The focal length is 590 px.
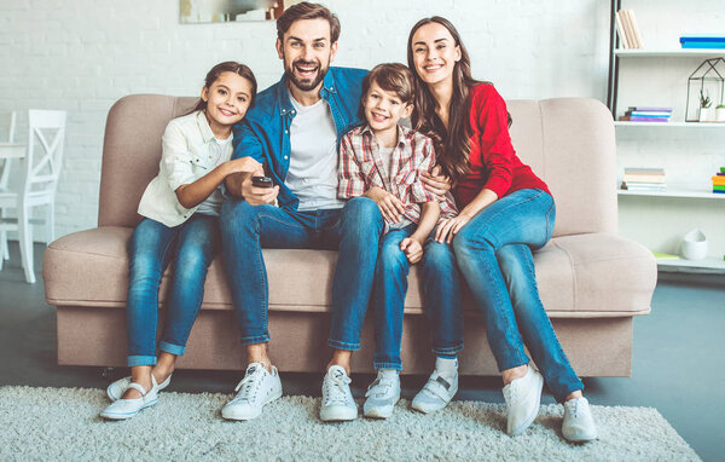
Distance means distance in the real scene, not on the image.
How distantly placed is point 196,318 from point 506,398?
89 cm

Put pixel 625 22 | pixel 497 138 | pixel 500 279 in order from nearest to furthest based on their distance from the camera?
pixel 500 279, pixel 497 138, pixel 625 22

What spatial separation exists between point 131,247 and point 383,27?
2462 millimetres

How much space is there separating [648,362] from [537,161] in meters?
0.77

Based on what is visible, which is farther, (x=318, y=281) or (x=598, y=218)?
(x=598, y=218)

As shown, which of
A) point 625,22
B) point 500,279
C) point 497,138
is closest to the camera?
point 500,279

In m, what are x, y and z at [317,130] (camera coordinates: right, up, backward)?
(-0.15, 0.33, -1.92)

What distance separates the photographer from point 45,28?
400 cm

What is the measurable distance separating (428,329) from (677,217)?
2.42 meters

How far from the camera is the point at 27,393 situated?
1620 millimetres

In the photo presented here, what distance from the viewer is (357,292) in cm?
152

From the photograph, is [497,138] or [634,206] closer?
[497,138]

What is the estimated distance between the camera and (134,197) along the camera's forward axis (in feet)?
6.66

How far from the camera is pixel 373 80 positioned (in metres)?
1.85

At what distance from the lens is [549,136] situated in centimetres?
206

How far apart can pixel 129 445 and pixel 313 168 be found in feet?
3.15

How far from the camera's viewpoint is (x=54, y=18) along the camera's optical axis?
3.98m

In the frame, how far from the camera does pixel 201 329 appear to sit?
1.70m

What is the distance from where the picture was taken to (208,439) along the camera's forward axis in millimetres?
1368

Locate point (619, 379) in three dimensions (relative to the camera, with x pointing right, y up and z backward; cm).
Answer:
(79, -46, -181)

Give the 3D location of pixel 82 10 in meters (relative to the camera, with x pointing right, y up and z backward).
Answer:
(-1.87, 1.47, -3.93)

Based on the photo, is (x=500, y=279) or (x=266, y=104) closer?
(x=500, y=279)

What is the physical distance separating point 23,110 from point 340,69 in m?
3.14
